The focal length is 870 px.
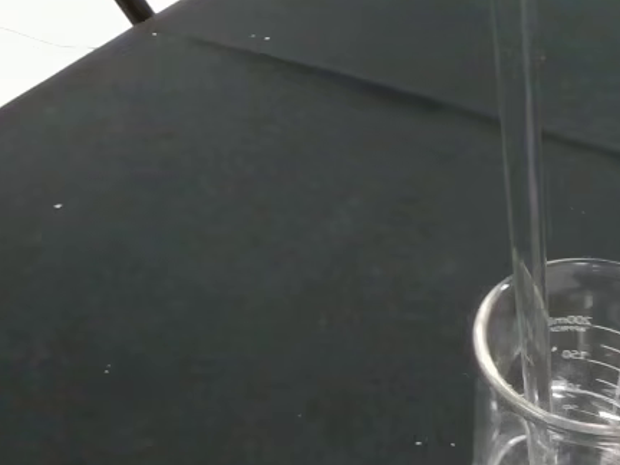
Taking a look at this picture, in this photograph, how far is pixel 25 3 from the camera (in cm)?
227.2

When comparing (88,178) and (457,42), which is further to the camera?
(457,42)

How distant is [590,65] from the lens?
540 millimetres

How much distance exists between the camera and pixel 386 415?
354 mm

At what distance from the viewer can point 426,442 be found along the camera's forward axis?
34.2 centimetres

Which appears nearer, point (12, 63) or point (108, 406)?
point (108, 406)

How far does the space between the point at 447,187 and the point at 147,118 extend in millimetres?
191

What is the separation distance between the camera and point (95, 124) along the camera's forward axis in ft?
1.762

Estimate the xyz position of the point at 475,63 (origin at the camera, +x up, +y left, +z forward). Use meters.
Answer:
(0.107, -0.105, 0.553)

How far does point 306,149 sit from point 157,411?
0.188 meters

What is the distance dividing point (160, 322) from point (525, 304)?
0.628 ft

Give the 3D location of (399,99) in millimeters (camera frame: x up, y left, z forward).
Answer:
(81, -54, 529)

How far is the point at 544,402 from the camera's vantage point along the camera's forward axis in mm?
300

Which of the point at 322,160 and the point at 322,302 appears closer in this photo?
the point at 322,302

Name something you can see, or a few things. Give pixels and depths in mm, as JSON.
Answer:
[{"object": "rod", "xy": [523, 167], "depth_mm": 464}]

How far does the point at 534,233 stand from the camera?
420mm

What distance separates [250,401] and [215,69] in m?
0.274

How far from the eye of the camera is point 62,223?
0.467 metres
